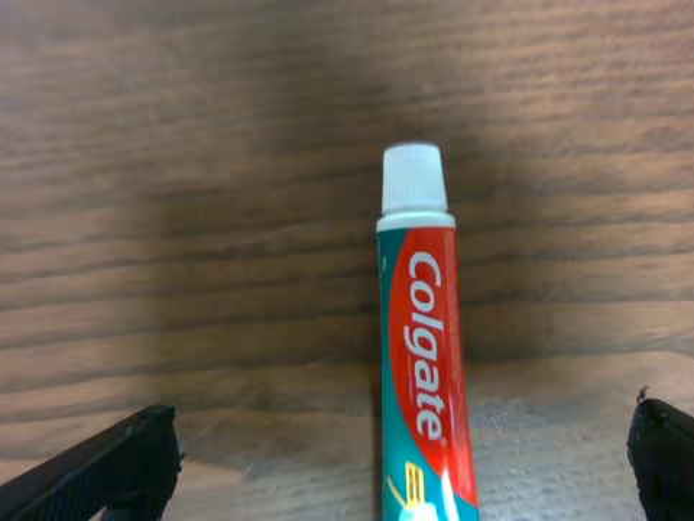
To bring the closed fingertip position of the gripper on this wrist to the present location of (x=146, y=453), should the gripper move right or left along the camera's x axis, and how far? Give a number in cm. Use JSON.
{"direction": "left", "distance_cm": 4.5}

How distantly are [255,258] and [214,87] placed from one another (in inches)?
2.30

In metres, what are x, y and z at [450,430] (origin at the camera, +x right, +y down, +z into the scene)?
(0.027, 0.044, 0.118)

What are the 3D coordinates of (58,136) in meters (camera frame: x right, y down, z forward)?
(-0.093, -0.040, 0.163)

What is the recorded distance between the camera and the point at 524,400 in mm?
135

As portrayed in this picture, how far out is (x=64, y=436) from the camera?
150 millimetres

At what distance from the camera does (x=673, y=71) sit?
0.465ft

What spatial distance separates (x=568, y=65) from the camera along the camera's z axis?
14.6 cm

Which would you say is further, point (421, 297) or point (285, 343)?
point (285, 343)

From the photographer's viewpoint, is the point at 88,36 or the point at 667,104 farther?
the point at 88,36

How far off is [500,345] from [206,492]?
0.322 ft

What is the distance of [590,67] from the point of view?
0.476 ft

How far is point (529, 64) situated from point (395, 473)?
13.1 cm

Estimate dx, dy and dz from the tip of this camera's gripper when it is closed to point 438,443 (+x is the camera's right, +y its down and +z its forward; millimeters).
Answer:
(14, 13, 23)

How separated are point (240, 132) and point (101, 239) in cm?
5.5

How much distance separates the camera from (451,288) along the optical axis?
4.77 inches

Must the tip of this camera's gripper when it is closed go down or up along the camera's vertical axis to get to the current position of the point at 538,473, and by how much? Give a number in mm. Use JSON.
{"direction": "down", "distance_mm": 29}

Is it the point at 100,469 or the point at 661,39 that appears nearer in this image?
the point at 100,469

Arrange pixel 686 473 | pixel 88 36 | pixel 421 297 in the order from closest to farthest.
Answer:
pixel 686 473 < pixel 421 297 < pixel 88 36

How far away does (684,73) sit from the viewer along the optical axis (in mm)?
141

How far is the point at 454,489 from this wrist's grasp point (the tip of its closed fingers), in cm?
3.9

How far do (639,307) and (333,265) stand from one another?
0.311 feet

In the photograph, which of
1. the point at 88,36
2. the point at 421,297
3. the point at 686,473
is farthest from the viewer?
the point at 88,36

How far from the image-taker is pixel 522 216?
0.14 meters

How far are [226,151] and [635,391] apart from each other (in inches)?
5.79

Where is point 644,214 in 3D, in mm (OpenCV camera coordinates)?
(93, -14, 138)

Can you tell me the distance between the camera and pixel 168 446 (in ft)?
0.32
